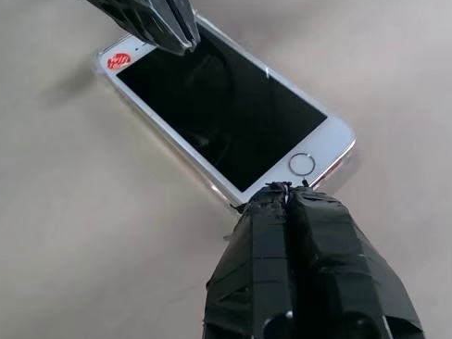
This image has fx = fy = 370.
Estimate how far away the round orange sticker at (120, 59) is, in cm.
16.1
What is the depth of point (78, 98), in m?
0.170
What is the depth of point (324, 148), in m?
0.144
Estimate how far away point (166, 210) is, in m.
0.145
